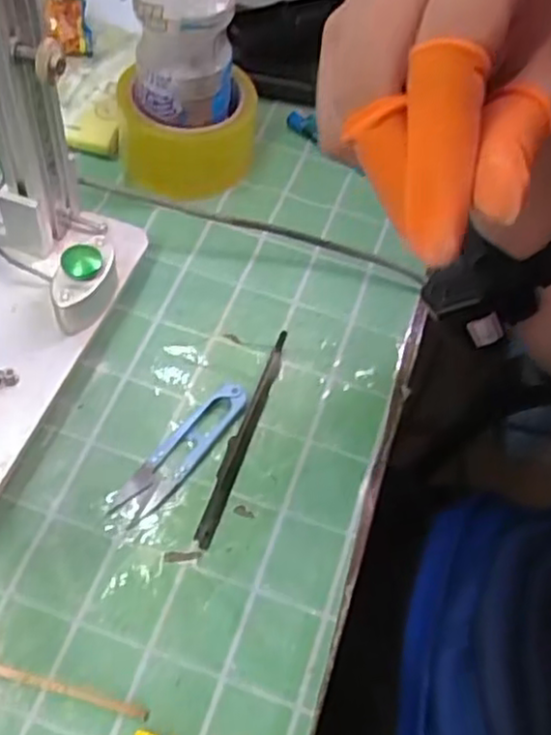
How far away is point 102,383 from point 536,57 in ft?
0.928

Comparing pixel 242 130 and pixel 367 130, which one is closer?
pixel 367 130

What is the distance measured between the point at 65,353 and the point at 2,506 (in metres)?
0.095

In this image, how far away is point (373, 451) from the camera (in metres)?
0.413

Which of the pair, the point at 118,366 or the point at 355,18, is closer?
the point at 355,18

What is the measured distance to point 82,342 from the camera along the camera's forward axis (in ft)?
1.374

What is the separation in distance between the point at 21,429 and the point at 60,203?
0.162 metres

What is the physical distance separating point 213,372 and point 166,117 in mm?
184

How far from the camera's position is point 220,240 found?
49.9 centimetres

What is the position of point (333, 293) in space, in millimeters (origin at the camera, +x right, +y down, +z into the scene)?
(38, -48, 486)

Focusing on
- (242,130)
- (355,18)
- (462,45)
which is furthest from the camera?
(242,130)

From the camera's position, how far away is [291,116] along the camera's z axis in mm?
575

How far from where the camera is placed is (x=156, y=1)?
1.461 ft

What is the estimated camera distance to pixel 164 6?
443mm

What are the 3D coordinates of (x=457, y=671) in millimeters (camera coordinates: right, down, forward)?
(104, 174, 396)

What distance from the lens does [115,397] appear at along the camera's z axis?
1.369ft

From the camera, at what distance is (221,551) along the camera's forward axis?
37.0 cm

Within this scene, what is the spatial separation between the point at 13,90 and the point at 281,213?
0.673 ft

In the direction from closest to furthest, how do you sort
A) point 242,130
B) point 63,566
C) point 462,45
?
point 462,45 < point 63,566 < point 242,130

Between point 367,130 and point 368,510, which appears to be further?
point 368,510

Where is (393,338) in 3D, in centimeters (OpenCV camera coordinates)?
(7.7, -1.8, 47.4)

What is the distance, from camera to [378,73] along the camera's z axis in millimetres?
220

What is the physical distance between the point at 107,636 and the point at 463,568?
0.230 m
